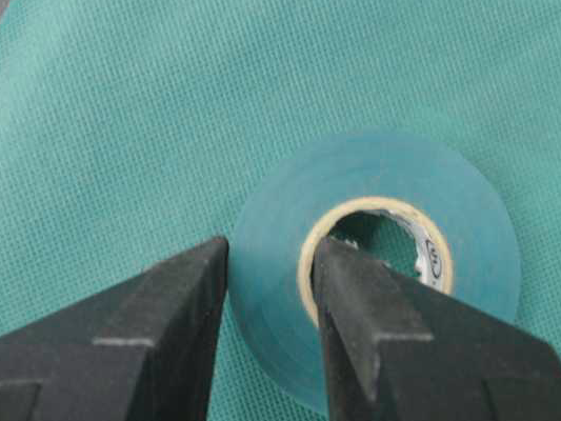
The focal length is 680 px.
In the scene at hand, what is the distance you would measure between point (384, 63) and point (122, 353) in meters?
0.116

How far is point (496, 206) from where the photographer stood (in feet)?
0.529

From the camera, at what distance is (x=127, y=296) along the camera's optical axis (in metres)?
0.110

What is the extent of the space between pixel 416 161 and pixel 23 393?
108 mm

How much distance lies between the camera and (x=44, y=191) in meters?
0.171

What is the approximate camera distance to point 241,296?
0.156 meters

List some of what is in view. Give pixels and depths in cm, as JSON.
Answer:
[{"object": "green tape", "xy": [384, 172], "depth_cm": 16.0}]

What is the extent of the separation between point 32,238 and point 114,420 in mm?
105

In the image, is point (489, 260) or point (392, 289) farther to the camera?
point (489, 260)

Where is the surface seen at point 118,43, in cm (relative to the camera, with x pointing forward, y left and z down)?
(17.4, 4.1, -4.2)

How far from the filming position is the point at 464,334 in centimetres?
9.2

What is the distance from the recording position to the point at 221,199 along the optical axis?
0.569ft

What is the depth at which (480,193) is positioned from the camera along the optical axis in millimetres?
161

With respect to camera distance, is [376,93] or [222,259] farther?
[376,93]

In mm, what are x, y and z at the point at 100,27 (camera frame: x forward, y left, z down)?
(174, 45, -46)

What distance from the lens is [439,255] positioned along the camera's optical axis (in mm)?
153

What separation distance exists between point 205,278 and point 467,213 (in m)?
0.067

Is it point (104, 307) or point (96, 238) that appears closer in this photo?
point (104, 307)
